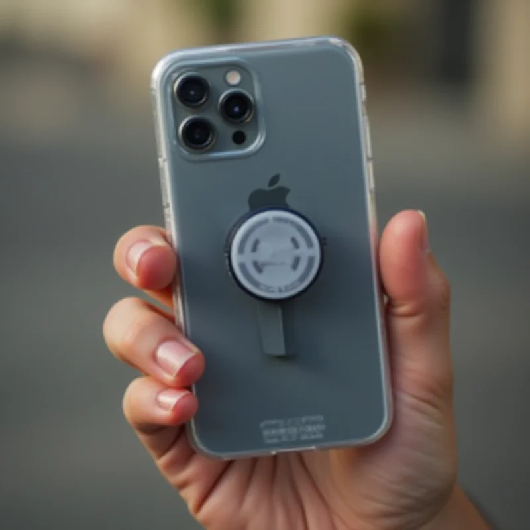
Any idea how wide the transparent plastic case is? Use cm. 7.3
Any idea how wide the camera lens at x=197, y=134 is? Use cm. 1.3
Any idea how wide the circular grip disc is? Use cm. 3.4
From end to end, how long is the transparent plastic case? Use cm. 15.1
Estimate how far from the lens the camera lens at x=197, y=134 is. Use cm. 48.7
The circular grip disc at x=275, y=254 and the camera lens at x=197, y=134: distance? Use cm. 5.3
